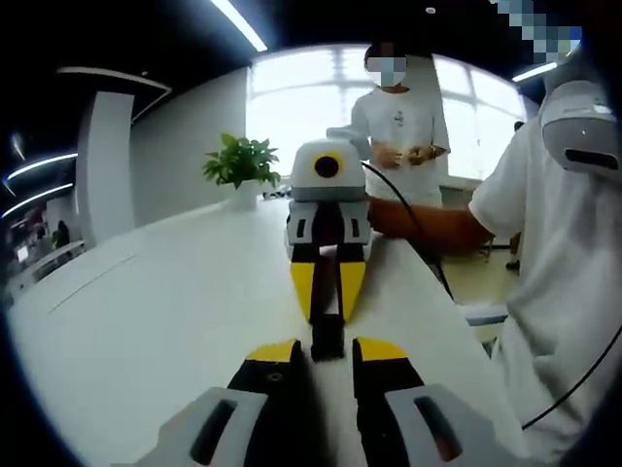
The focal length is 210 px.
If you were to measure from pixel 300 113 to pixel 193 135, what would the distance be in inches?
57.40

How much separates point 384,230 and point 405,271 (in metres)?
0.12

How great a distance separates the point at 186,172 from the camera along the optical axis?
2.25 metres

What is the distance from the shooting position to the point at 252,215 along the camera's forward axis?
25.48 inches

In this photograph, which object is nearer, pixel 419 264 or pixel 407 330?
pixel 407 330

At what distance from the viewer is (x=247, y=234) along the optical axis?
0.41 meters

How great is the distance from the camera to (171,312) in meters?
0.16

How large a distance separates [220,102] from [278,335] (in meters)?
2.89

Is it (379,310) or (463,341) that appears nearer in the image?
(463,341)

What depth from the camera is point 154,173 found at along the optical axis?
2271 millimetres

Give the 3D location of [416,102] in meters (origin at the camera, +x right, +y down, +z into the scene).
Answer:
(0.434, -0.645, 0.694)

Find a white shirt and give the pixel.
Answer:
(554,282)

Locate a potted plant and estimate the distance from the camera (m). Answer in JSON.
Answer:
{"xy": [241, 161], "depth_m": 0.797}

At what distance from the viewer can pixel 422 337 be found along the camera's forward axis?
0.12 meters

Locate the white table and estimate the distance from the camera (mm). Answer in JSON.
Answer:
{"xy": [175, 311], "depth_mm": 159}

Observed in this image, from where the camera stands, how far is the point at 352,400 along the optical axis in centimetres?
8.6

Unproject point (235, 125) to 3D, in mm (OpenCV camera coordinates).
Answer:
(-1022, -1441, 2041)

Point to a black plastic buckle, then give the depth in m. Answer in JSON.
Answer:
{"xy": [328, 336], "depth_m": 0.124}

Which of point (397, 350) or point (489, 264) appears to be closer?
point (397, 350)

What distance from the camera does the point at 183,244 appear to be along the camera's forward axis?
1.251 feet

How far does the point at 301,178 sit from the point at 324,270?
0.349 feet
